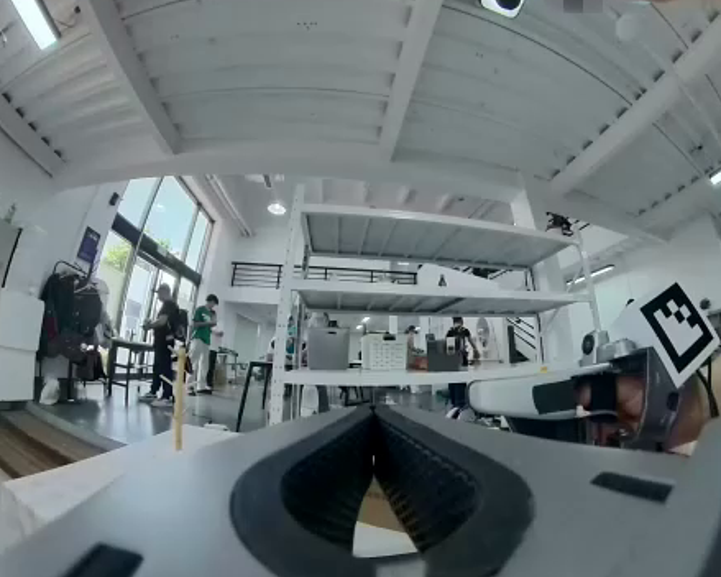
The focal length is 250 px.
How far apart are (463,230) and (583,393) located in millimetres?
1468

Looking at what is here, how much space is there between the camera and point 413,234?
1527mm

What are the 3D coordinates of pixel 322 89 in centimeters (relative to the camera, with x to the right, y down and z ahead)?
(-28.7, -146.2, 152.8)

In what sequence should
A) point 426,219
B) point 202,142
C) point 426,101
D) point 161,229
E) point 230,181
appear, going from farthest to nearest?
point 230,181
point 161,229
point 202,142
point 426,101
point 426,219

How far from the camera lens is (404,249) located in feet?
5.820

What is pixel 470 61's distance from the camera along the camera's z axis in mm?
1217

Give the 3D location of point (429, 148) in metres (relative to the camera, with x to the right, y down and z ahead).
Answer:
(0.628, -1.287, 2.055)

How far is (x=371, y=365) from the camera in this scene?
143.0cm

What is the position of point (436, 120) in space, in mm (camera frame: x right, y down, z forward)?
(610, -1372, 1747)

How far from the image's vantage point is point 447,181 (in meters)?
2.084

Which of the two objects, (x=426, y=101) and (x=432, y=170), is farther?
(x=432, y=170)

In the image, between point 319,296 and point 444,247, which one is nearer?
point 319,296

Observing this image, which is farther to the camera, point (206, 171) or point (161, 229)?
point (161, 229)

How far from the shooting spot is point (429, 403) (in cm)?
446.4

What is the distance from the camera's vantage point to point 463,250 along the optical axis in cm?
174.6

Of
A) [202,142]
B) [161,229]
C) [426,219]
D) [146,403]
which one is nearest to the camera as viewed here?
[426,219]

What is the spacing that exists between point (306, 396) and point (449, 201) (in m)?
4.962

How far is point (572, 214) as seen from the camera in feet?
7.292

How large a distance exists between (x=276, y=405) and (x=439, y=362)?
0.816 m

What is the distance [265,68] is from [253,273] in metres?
6.744

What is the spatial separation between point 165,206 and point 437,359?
600.4 centimetres

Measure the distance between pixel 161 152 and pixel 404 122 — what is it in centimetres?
222.0

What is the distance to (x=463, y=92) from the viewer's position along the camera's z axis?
1.464 m
